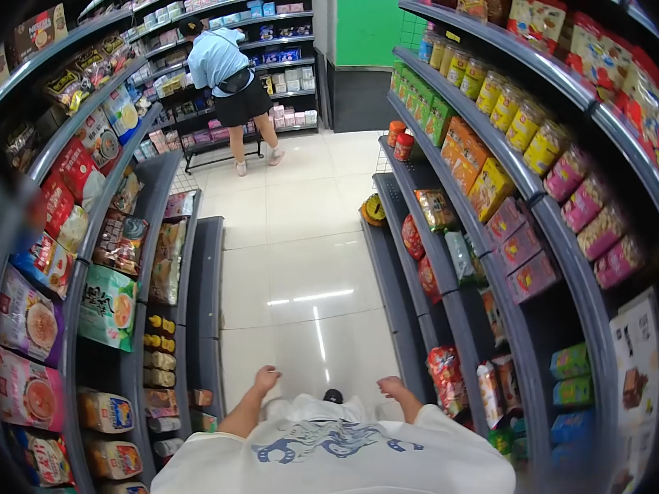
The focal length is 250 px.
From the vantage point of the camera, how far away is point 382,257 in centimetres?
163.7

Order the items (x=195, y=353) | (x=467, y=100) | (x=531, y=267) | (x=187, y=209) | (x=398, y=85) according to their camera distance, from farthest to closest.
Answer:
(x=187, y=209) → (x=195, y=353) → (x=398, y=85) → (x=467, y=100) → (x=531, y=267)

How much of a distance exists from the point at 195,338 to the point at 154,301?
332mm

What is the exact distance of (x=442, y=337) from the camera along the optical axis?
101.9 centimetres

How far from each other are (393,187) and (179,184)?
1414 millimetres

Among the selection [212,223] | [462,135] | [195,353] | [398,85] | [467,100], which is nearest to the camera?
[467,100]

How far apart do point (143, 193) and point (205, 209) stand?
3.342 feet

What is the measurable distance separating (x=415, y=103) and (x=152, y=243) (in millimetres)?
1241

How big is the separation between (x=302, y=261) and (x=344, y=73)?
1.756 m

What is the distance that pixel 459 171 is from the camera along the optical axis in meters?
0.667

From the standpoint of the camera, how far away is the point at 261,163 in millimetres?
2345

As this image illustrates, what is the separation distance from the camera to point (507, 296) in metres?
0.521

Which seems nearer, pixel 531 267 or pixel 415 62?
pixel 531 267

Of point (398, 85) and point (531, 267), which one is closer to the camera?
point (531, 267)

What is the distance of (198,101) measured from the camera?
7.031 ft

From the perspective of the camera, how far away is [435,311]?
1.091 m

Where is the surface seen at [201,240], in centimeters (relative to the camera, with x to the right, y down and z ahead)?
(-92.2, -4.3, 166.0)

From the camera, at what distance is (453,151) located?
0.681 m

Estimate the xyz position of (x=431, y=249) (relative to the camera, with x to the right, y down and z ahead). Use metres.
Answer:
(0.395, 0.010, 0.932)

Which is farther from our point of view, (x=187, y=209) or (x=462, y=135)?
(x=187, y=209)

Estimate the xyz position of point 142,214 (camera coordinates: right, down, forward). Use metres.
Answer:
(-0.918, -0.157, 0.988)

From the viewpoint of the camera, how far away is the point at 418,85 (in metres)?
0.778

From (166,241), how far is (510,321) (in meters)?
1.587
